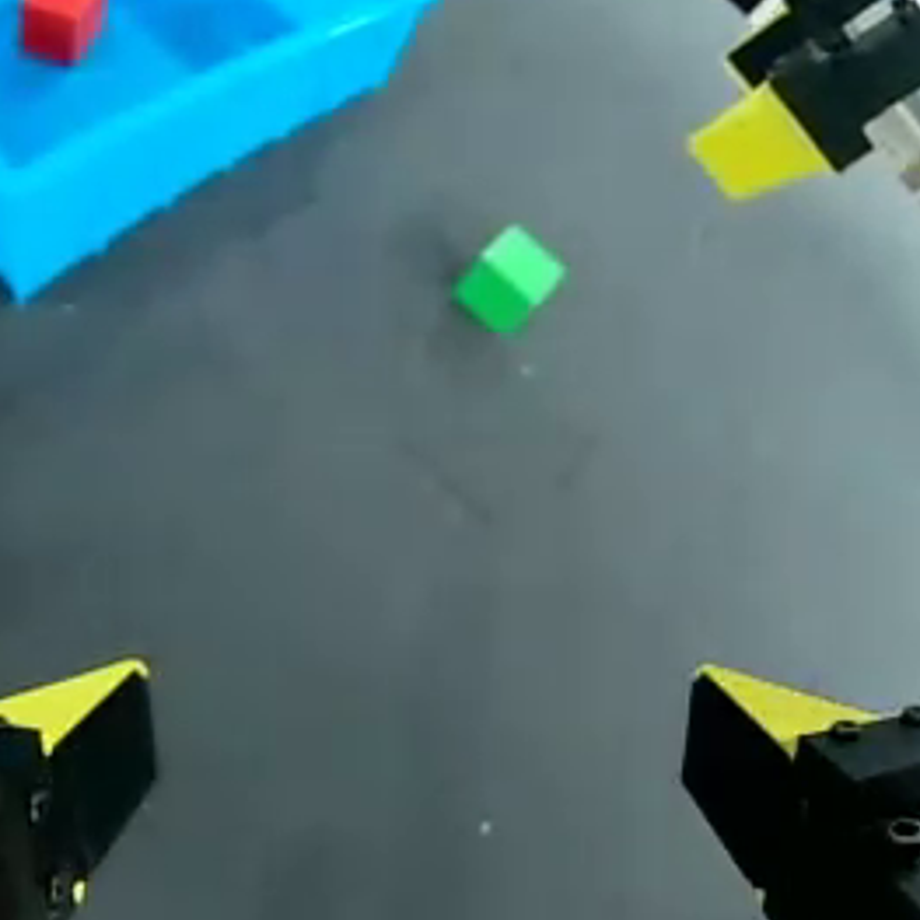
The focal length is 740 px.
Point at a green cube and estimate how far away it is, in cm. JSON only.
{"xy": [515, 274], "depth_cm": 29.8}
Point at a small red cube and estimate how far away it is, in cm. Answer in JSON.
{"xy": [64, 12], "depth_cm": 25.5}
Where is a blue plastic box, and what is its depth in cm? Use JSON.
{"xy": [267, 5], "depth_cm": 34.6}
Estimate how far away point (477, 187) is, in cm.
35.5
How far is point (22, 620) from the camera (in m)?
0.19
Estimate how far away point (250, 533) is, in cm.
23.7
